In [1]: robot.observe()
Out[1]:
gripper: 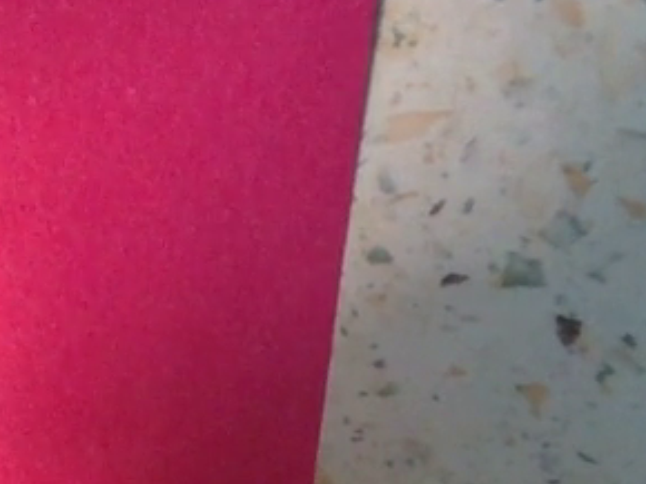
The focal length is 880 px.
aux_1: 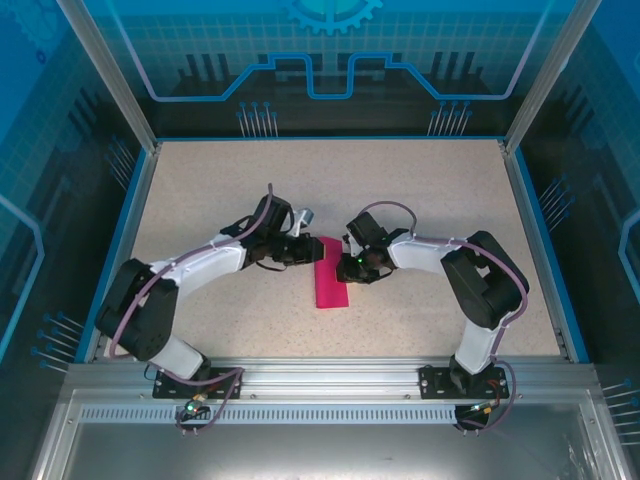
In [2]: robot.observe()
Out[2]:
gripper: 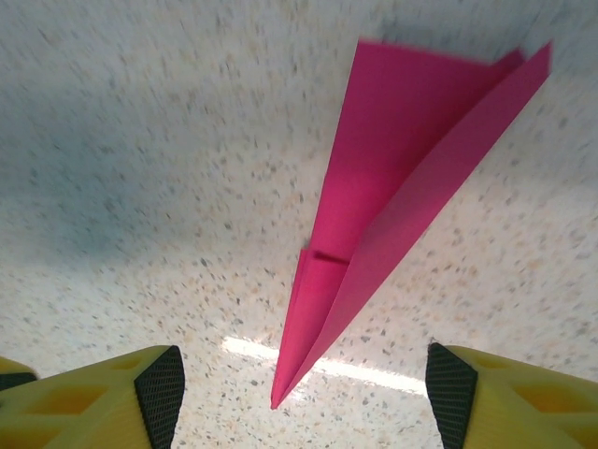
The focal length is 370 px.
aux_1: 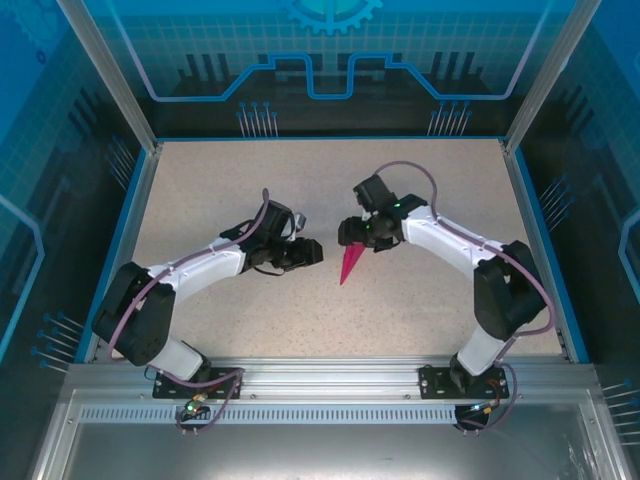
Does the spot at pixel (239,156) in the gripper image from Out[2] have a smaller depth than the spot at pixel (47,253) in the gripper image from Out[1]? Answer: No
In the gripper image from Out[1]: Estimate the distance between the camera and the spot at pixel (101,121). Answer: About 7.7 centimeters
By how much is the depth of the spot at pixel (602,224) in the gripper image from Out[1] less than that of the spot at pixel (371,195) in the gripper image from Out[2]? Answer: 9.7 centimeters
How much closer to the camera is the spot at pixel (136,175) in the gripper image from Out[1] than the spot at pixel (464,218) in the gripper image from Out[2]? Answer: 8.8 centimeters
